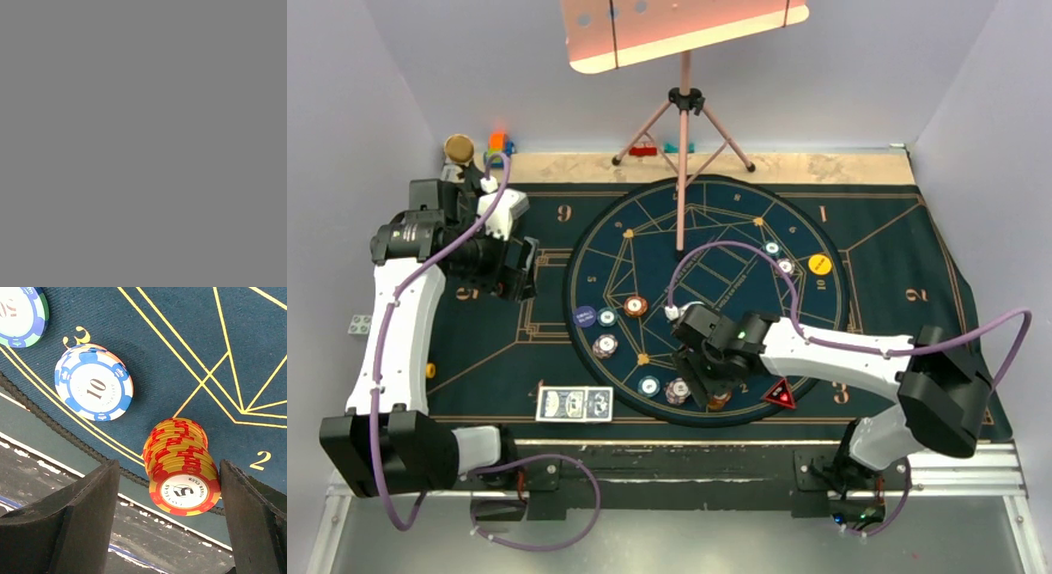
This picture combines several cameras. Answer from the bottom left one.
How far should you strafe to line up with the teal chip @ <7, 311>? 8.1 cm left
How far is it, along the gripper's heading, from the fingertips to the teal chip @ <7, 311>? ~5.3 cm
